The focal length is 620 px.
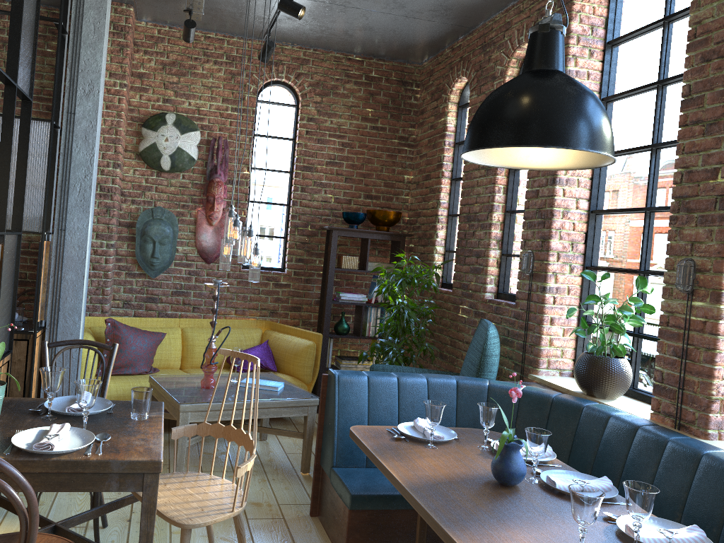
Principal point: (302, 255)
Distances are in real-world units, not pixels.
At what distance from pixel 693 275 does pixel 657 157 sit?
0.94m

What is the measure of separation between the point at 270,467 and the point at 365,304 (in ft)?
6.40

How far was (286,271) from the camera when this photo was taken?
581 centimetres

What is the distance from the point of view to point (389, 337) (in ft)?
16.0

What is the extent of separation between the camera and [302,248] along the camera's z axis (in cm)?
582

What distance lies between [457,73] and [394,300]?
6.45ft

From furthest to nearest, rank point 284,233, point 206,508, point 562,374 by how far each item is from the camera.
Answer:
point 284,233 > point 562,374 > point 206,508

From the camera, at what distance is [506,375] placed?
13.5 feet

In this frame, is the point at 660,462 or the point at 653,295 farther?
the point at 653,295

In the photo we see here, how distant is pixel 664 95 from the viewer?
11.0 ft

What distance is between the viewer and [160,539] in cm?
302

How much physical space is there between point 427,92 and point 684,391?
3800 mm

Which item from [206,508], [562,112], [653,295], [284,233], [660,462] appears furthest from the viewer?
[284,233]

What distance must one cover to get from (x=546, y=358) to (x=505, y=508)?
1.90m

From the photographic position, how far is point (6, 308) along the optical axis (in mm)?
3019

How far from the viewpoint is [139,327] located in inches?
202

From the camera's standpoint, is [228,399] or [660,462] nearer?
[660,462]

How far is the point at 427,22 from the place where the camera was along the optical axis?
4936mm

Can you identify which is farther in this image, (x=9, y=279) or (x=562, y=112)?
(x=9, y=279)

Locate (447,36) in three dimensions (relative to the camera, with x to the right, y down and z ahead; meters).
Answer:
(1.20, -1.83, 5.20)

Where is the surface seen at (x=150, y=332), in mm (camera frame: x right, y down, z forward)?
(-1206, 614, 4952)

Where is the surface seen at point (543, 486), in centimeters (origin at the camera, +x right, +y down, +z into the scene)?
(90, 87, 233)

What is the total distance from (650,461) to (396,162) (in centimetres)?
385
